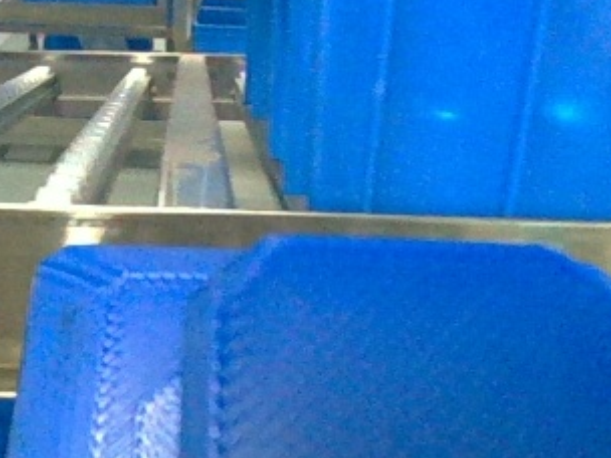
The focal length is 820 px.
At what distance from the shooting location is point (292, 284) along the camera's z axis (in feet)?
0.211

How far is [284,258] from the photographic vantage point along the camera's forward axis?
0.065m

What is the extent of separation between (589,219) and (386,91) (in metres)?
0.117

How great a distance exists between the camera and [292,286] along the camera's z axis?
0.064 m

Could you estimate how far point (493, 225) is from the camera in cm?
37.5

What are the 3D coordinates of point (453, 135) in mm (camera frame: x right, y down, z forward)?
(65, -41, 381)

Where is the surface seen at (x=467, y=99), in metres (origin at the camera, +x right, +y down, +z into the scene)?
(0.070, -0.056, 0.377)

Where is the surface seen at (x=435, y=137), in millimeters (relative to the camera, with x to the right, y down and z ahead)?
(57, -40, 381)

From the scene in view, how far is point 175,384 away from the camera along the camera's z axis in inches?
2.56

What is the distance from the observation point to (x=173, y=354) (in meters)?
0.068

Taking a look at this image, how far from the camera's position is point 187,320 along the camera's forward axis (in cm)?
6.5

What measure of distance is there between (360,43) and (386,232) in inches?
3.23

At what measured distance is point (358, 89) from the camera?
0.371 meters

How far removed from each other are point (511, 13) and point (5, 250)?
24.1 cm

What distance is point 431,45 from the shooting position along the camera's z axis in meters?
0.368
